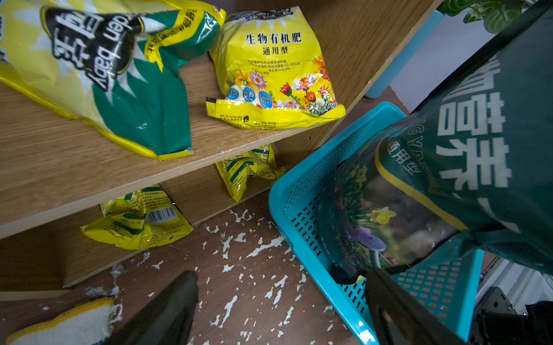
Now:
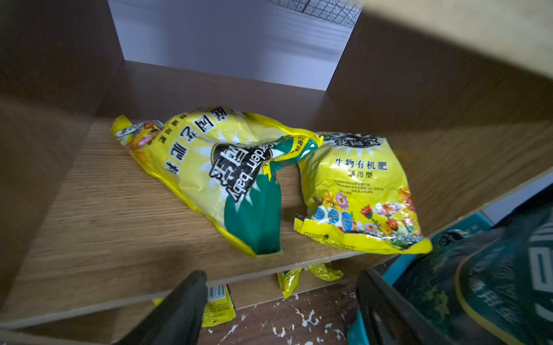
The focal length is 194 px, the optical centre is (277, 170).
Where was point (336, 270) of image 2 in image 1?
[280, 168]
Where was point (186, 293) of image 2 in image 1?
on the gripper
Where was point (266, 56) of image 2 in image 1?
out of view
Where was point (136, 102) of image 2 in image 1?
out of view
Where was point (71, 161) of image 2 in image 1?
out of view
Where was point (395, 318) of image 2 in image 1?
on the gripper
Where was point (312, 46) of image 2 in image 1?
out of view
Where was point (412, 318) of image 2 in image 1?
on the gripper
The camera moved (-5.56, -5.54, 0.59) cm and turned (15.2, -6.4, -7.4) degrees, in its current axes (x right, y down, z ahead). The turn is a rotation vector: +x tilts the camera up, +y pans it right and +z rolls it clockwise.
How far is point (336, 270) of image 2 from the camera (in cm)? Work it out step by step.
In image 1: (280, 168)
Lens distortion: small, but non-square pixels can throw off triangulation
Depth by eye: about 27.1 cm
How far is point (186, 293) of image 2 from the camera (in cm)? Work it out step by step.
In image 1: it moves with the camera, so can't triangulate
Depth by eye: about 7.8 cm
